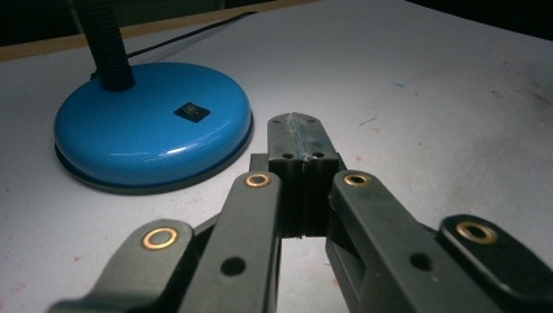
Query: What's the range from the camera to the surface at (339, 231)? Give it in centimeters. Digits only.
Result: 7.9
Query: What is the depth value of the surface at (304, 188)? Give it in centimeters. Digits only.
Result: 9.0
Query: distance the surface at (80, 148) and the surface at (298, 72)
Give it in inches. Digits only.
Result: 8.7
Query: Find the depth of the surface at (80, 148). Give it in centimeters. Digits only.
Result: 17.3
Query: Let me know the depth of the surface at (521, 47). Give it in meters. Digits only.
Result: 0.412
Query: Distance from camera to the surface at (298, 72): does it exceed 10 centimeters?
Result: yes
